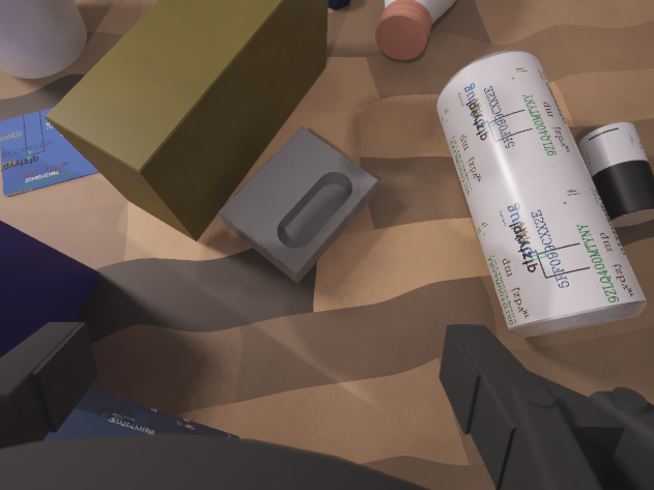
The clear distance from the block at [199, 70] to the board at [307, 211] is 7 millimetres.
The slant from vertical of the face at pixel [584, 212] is 83 degrees.
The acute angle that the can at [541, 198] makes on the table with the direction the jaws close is 80 degrees.
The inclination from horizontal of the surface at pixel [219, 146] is 90 degrees.
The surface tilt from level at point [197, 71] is 0 degrees.
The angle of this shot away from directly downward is 20 degrees.
